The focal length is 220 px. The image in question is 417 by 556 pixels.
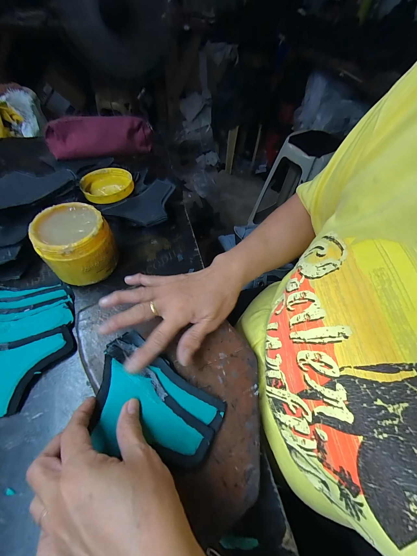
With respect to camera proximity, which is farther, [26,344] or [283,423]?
[26,344]

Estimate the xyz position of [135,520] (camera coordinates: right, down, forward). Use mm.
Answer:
(-42, 141, 130)

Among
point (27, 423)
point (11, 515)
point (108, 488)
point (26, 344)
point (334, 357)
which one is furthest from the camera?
point (26, 344)

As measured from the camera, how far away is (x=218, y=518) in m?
0.193

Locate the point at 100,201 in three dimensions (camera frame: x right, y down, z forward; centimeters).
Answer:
(-19.5, -13.8, 40.1)

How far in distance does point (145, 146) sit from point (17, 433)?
1.961 feet

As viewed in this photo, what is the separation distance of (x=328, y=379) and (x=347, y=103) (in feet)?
5.626

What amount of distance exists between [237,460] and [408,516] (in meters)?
0.134

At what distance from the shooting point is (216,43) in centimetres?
142.3

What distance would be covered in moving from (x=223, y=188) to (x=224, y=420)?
1.653m

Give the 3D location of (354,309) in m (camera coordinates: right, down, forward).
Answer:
(0.109, 0.023, 0.167)

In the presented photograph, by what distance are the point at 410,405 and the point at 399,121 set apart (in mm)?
190

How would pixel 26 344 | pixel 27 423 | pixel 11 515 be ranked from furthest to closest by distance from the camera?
pixel 26 344 > pixel 27 423 > pixel 11 515

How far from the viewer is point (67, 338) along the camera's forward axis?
0.287 metres

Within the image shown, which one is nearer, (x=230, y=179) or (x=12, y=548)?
(x=12, y=548)

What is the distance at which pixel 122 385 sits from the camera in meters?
0.232

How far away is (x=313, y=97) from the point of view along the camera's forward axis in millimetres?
1376

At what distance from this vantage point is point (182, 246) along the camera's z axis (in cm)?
39.9

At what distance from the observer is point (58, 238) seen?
28.9cm

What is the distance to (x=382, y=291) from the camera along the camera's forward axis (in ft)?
0.508

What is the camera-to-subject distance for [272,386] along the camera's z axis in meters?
0.231

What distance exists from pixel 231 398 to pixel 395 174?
0.821 feet

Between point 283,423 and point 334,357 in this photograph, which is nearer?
point 334,357
